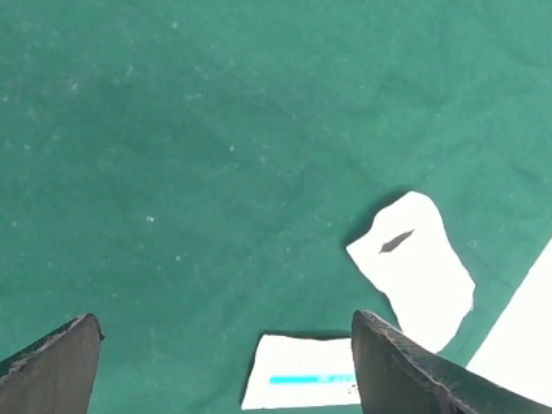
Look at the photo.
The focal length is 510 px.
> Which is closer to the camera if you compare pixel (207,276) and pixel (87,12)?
pixel (87,12)
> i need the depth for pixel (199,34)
about 8.4 inches
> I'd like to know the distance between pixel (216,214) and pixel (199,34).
about 3.1 inches
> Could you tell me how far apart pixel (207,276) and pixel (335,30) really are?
about 5.1 inches
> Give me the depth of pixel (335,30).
about 9.4 inches
